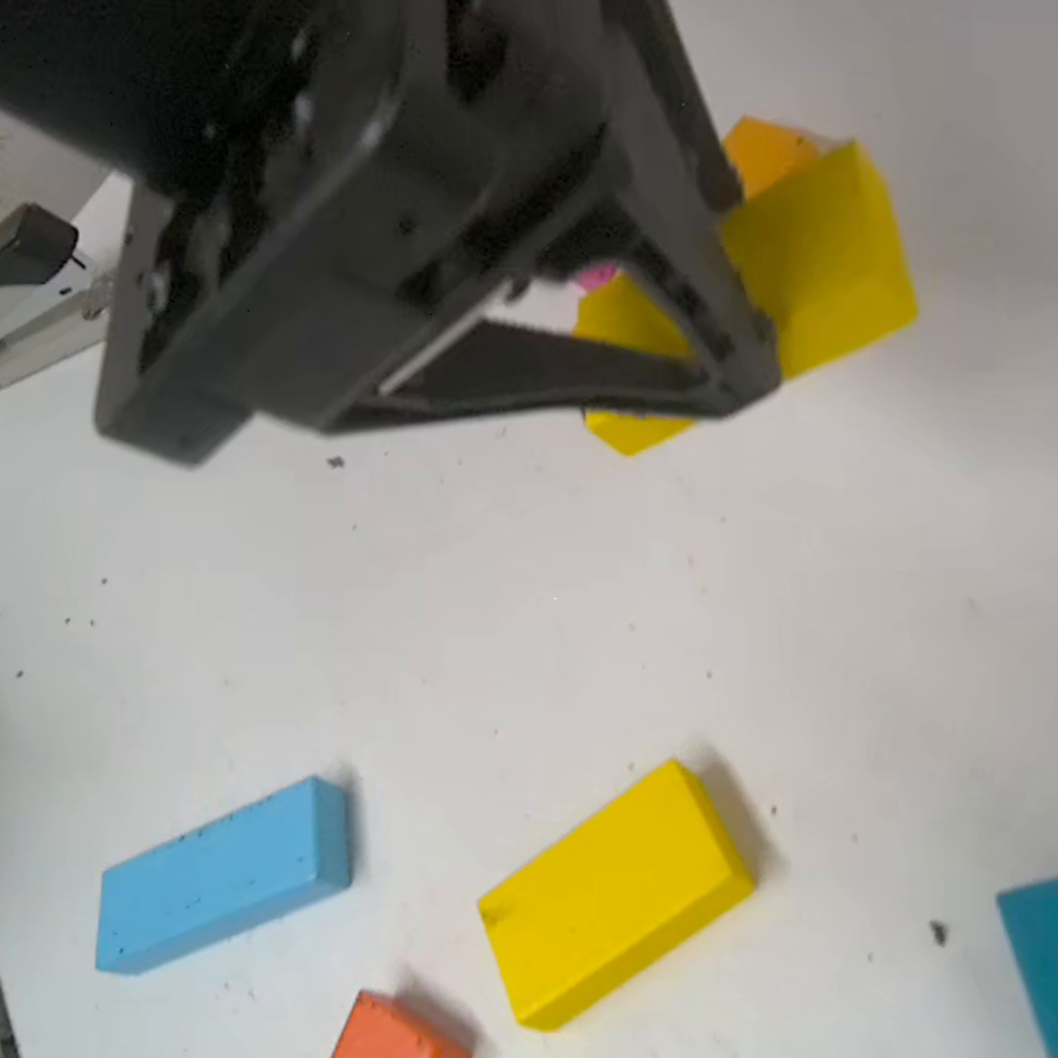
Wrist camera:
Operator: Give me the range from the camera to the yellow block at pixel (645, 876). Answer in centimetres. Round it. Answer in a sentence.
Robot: It's about 24 centimetres away.
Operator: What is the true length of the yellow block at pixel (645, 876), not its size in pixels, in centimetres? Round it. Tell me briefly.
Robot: Roughly 6 centimetres.
